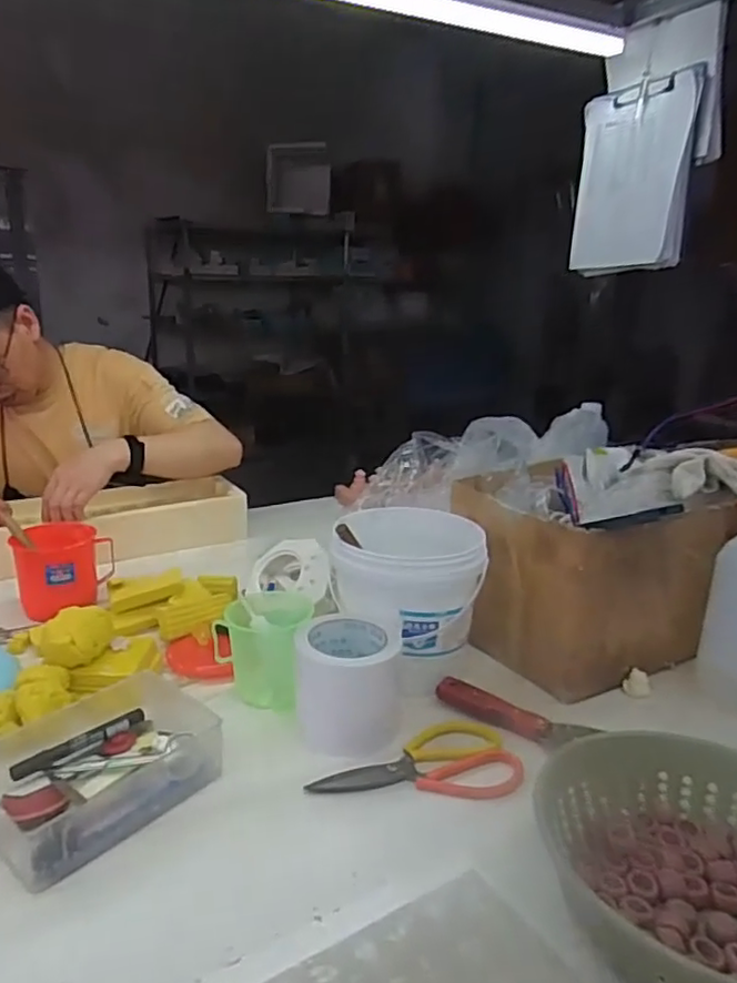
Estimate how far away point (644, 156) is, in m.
1.204
